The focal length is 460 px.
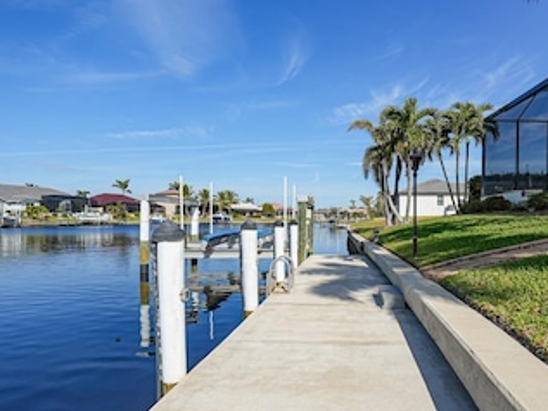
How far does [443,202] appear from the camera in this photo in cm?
4991

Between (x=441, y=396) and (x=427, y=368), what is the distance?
74cm

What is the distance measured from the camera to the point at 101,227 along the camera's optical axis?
79082 mm

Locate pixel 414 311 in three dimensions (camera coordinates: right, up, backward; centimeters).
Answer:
(229, -171, -697)

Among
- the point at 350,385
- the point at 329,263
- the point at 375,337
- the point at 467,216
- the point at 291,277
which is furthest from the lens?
the point at 467,216

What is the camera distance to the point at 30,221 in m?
77.5

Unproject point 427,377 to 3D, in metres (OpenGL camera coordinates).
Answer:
(1.59, -1.75, -4.37)

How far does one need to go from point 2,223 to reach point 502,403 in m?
74.4

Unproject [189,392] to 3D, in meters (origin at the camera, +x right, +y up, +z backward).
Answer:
(-0.72, -1.70, -4.19)

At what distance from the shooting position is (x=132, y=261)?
81.0 ft

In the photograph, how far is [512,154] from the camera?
72.8 ft

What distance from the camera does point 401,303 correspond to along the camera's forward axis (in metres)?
7.67

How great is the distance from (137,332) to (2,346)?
7.81ft

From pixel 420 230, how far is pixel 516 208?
4.98 m

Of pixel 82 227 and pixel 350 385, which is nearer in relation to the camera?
pixel 350 385

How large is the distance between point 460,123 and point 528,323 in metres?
30.0

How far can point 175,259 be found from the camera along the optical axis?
5380mm

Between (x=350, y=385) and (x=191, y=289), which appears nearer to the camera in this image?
(x=350, y=385)

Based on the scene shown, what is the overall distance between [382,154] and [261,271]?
75.5 feet

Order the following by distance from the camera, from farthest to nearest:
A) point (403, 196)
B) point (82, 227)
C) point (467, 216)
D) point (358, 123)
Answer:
point (82, 227), point (403, 196), point (358, 123), point (467, 216)

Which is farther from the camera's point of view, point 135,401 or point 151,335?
point 151,335

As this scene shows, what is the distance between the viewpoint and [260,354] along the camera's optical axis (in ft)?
17.1

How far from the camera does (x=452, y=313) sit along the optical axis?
5.27 meters
